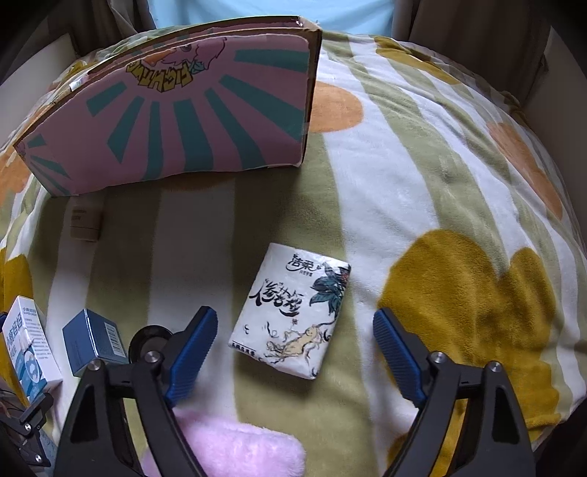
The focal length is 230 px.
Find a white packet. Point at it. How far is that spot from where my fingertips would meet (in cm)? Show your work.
Where the fingertips would meet: at (295, 312), depth ≈ 12.9 cm
White packet: at (288, 317), depth ≈ 10.3 cm
Ahead = object depth - fingertip depth = 10.3 - 12.9 = -2.6 cm
Right of the fingertips ≈ -0.4 cm
Down from the fingertips ≈ -0.5 cm
Distance = √(ahead² + right² + down²) = √((-2.6)² + (-0.4)² + (-0.5)²) = 2.7 cm
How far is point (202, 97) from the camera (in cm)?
10.0
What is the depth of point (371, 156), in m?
0.162
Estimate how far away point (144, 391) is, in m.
0.051
